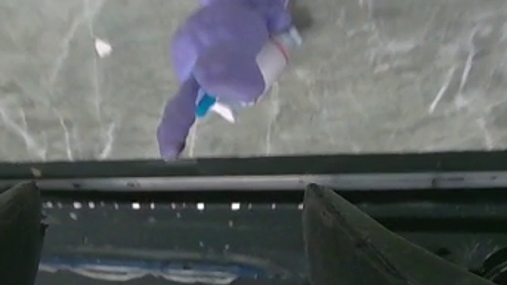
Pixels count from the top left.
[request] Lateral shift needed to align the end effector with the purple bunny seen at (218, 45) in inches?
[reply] 0.5 in to the right
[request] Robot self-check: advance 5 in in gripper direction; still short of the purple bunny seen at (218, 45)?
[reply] nope
